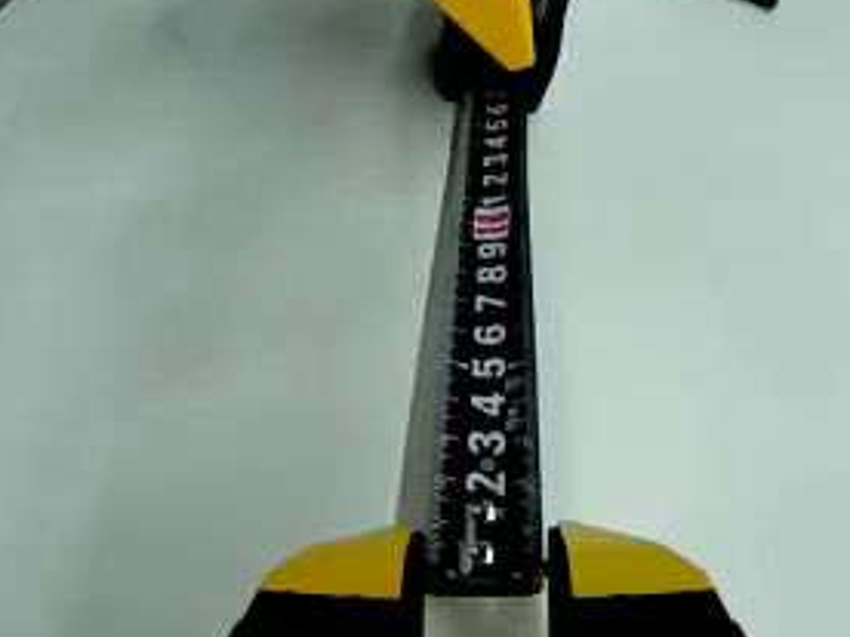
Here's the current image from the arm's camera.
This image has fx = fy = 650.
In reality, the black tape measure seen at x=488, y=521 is 0.021 m wide.
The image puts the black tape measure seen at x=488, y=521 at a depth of 0.120 m.
